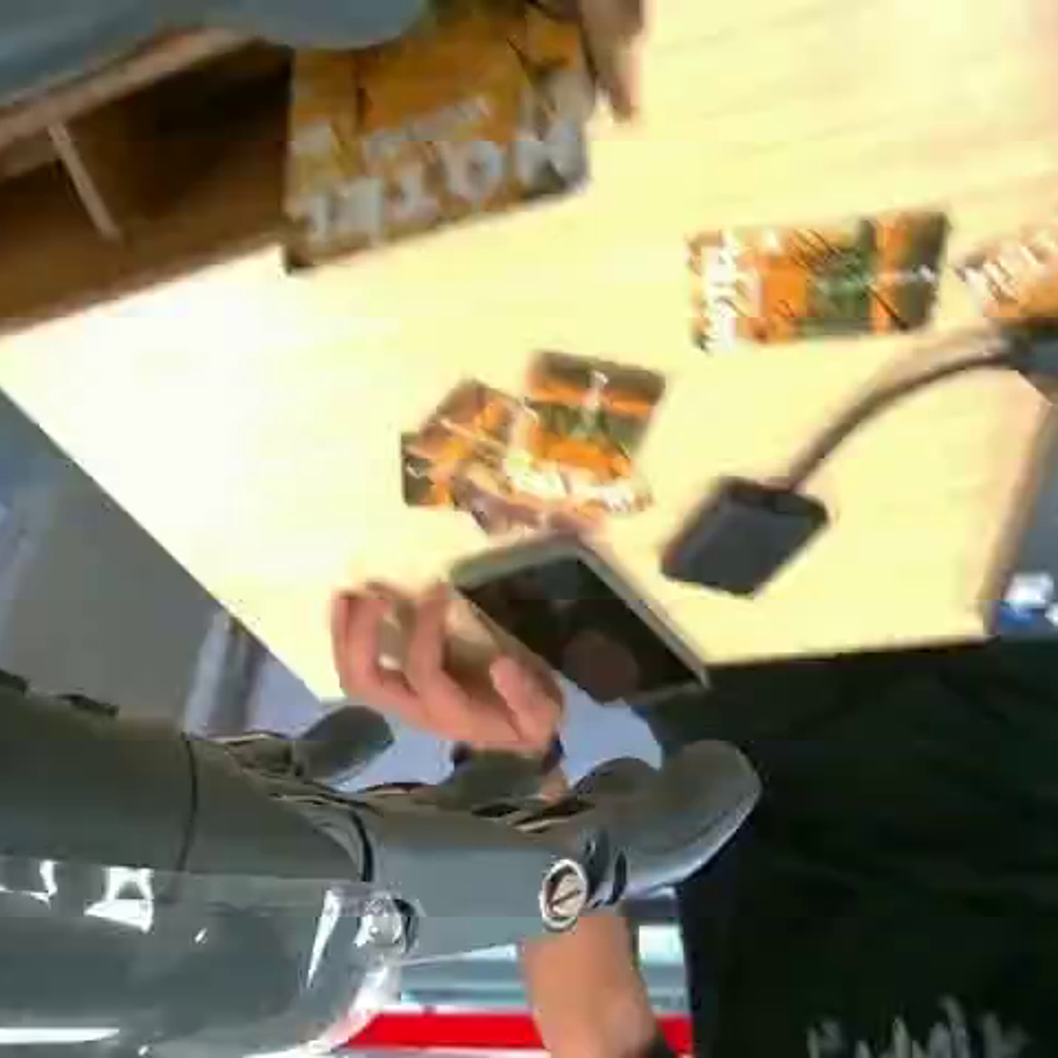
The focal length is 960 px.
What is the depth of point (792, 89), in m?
0.33
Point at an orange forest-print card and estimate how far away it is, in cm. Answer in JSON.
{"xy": [816, 281], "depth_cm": 40.4}
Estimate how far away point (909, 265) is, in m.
0.39
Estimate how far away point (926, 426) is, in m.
0.49
